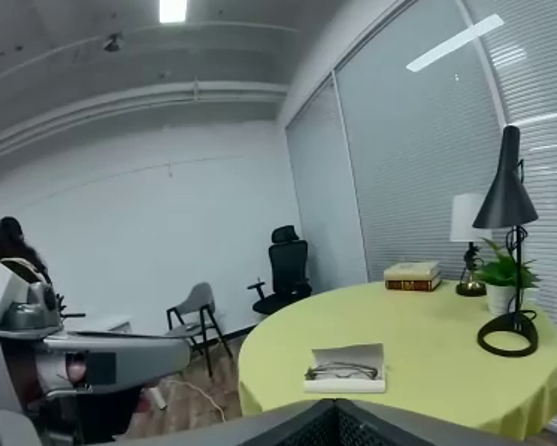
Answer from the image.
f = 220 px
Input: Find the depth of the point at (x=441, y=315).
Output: 52.4 cm, roughly.
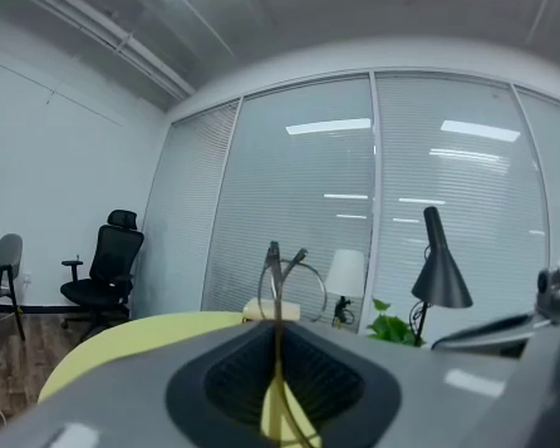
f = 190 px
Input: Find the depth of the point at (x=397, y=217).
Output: 90.1 cm, roughly.
